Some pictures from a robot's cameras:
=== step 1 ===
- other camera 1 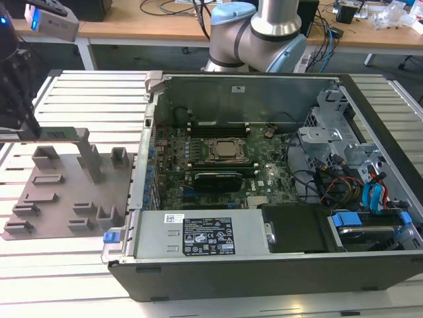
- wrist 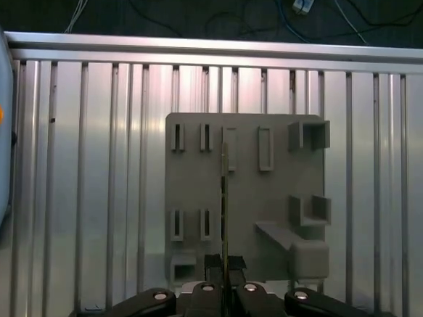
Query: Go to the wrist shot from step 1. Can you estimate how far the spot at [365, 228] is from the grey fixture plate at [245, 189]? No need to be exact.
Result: 174 mm
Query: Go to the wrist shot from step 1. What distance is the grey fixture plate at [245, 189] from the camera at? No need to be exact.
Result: 374 mm
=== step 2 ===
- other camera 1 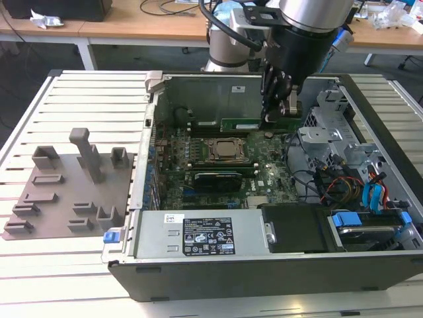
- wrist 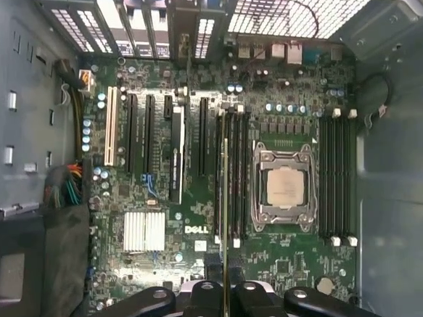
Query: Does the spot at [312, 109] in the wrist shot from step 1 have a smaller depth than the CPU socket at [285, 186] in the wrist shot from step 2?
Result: nope
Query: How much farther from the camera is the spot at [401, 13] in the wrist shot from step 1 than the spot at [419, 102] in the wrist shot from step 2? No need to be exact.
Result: 1072 mm
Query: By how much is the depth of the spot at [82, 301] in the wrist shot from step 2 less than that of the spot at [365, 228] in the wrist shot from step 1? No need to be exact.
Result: 103 mm
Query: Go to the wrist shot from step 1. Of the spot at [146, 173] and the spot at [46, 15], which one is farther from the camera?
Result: the spot at [46, 15]
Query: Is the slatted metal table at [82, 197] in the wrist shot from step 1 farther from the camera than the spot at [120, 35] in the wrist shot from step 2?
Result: yep
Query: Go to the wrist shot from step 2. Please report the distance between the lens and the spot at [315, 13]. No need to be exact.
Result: 263 mm
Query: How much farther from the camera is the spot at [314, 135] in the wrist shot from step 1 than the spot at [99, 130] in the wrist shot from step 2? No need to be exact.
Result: 60 mm
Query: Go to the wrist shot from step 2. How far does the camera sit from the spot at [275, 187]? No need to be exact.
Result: 331 mm
